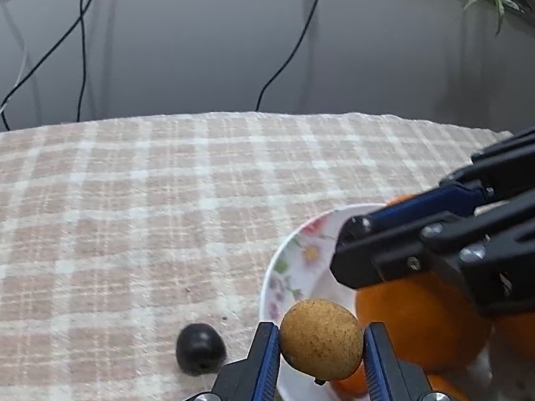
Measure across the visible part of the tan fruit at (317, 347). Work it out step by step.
Physical span ≈ 2.5 cm
Endpoints: (302, 372), (343, 307)
Span in pixels = sqrt((343 - 302)^2 + (372 - 307)^2) = 77 px
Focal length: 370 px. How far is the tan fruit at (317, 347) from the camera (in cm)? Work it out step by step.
Distance from the camera = focal length * physical span / span in pixels = 370 * 2.5 / 77 = 12.0 cm
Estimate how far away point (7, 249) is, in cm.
16.8
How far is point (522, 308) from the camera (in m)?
0.079
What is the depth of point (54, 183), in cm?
21.0
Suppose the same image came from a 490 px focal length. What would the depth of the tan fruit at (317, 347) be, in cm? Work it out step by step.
Distance from the camera = focal length * physical span / span in pixels = 490 * 2.5 / 77 = 15.9 cm
